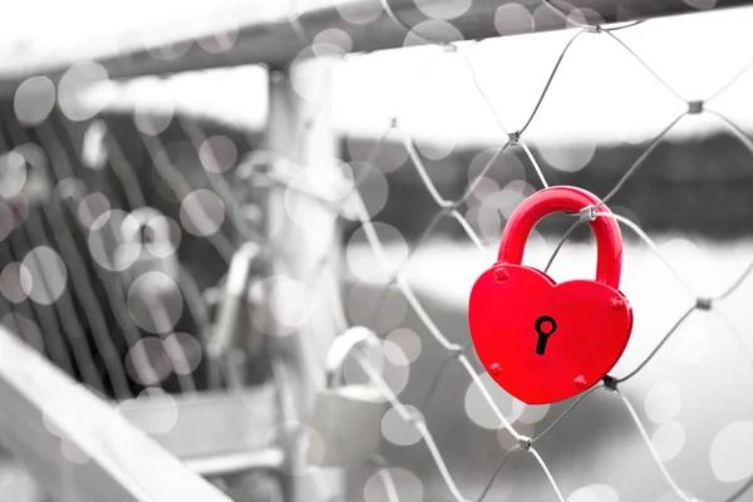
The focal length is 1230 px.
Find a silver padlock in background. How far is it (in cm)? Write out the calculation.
Pixel: (348, 405)
Edge pixels: (340, 466), (359, 326)
Apparent size = sqrt((359 - 340)^2 + (466 - 326)^2) = 141 px
Physical size ≈ 6.8 cm
Depth = focal length * physical size / apparent size = 1230 * 6.8 / 141 = 59.3 cm
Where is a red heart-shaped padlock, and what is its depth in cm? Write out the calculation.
Pixel: (551, 313)
Edge pixels: (536, 403), (569, 187)
Apparent size = sqrt((569 - 536)^2 + (403 - 187)^2) = 219 px
Physical size ≈ 7.5 cm
Depth = focal length * physical size / apparent size = 1230 * 7.5 / 219 = 42.1 cm
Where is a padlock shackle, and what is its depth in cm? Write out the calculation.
Pixel: (570, 206)
Edge pixels: (512, 213), (621, 245)
Apparent size = sqrt((621 - 512)^2 + (245 - 213)^2) = 114 px
Physical size ≈ 3.9 cm
Depth = focal length * physical size / apparent size = 1230 * 3.9 / 114 = 42.1 cm
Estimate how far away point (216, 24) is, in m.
0.645
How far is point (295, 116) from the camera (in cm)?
64.3
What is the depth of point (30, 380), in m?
0.675
